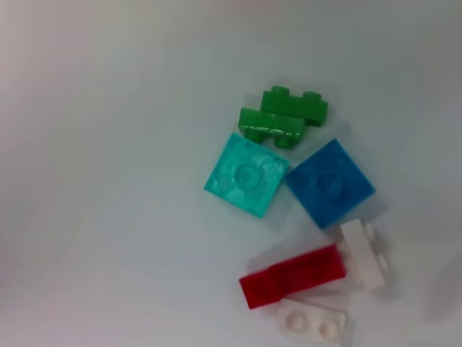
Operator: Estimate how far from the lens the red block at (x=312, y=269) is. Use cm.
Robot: 20.7 cm.
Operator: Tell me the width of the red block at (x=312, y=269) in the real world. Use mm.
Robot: 15 mm
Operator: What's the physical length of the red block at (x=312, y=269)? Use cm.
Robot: That's around 4.8 cm.
